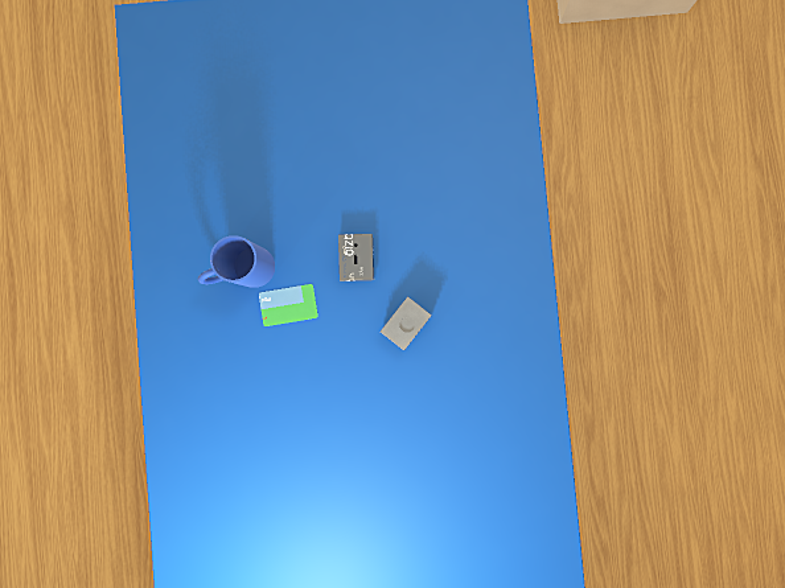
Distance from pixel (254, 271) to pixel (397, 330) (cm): 23 cm
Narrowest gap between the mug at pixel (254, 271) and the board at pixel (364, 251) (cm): 10 cm
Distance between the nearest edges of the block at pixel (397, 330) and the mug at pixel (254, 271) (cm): 19 cm
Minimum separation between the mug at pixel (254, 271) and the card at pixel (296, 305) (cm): 1 cm
